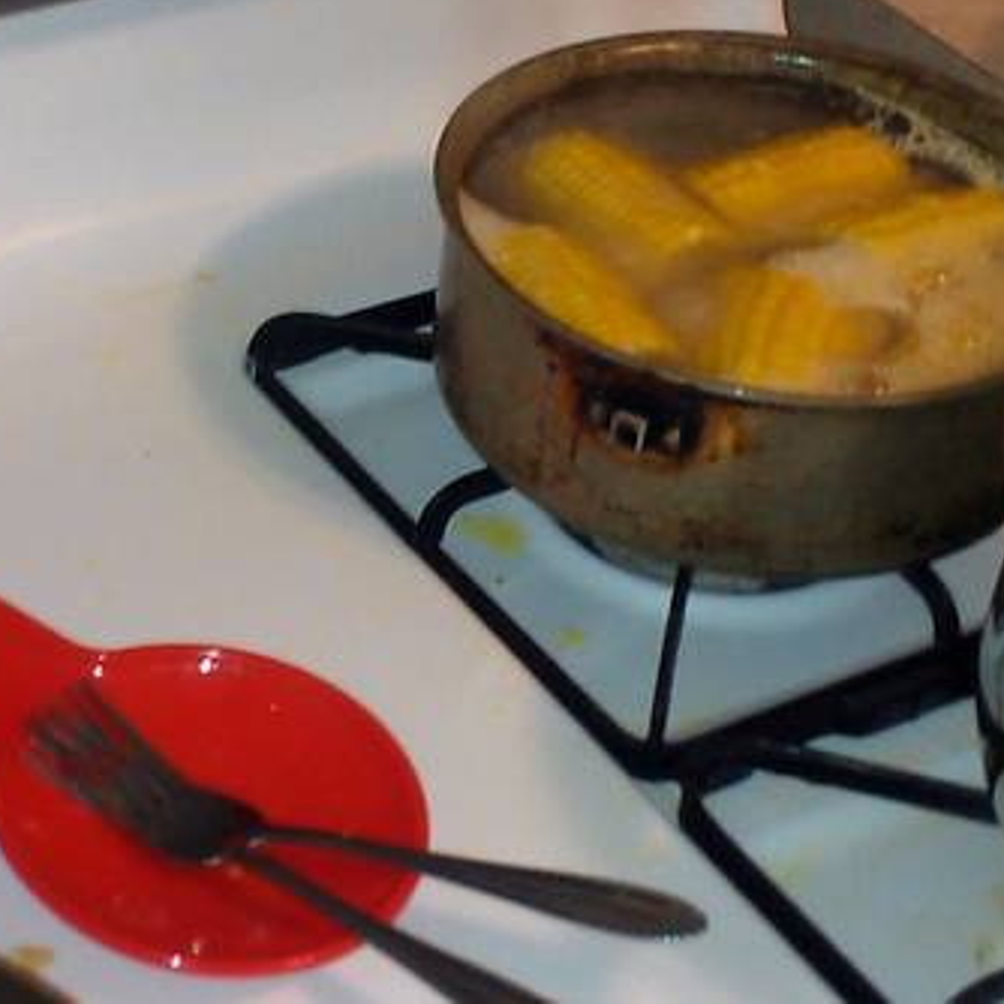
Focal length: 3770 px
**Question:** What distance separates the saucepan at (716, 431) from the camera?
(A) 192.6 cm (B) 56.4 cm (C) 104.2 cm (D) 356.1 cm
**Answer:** C

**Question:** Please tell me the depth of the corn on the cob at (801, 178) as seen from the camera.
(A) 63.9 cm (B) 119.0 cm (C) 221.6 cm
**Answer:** B

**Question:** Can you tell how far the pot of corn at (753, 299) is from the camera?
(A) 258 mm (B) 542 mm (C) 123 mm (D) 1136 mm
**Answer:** D

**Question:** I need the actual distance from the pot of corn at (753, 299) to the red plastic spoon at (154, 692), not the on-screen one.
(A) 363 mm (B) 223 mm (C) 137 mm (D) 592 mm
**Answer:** B

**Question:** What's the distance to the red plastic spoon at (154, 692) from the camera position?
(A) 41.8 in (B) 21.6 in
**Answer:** A

